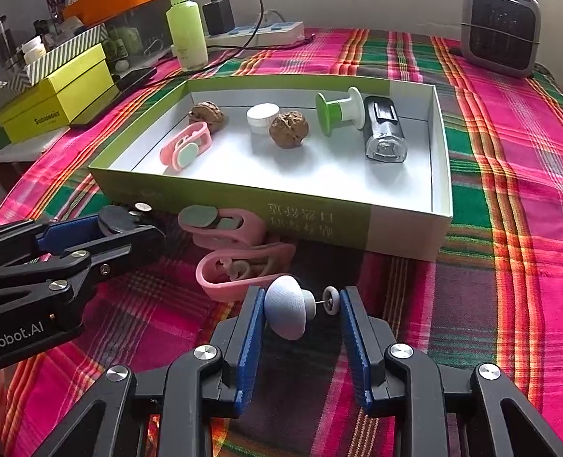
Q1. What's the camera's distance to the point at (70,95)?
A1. 36.9 cm from the camera.

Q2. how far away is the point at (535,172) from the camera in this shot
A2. Roughly 16.7 cm.

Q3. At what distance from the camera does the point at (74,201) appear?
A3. Roughly 23.2 cm.

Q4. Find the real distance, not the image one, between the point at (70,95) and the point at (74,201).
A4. Looks like 29.0 cm.

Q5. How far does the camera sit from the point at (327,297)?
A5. It's 12.4 cm away.

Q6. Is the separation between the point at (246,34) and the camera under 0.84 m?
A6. Yes.

